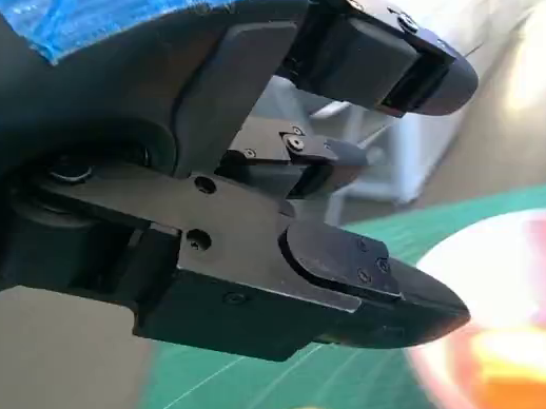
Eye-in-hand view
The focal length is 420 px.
* **the bowl near 543,252 camera distance:** 29.2 cm
* **the point at 541,313 or the point at 203,364 in front:** the point at 541,313
* **camera-to-point at 25,271 distance:** 6.3 cm
* **sensor-to-point at 417,247 distance:** 43.2 cm
* **distance camera to the point at 244,253:** 6.8 cm
* **depth at the point at 96,169:** 6.2 cm
* **the point at 149,67 range from camera:** 5.7 cm
